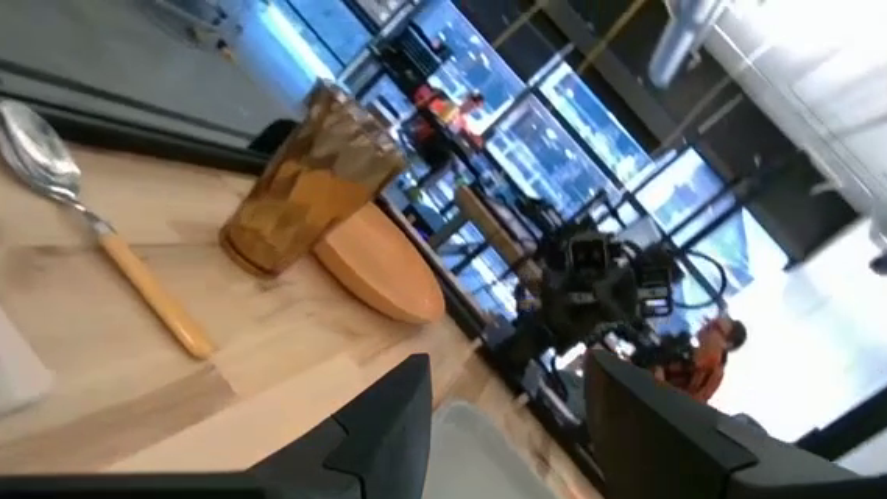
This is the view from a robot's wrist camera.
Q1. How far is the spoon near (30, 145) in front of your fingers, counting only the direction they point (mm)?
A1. Still 211 mm.

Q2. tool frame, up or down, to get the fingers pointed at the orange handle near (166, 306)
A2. Move down.

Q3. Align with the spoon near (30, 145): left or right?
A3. left

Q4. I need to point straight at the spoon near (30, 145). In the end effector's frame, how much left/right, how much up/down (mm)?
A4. It's 268 mm left and 32 mm up in the gripper's frame.

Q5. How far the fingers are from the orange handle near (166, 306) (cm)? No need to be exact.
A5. 28 cm.

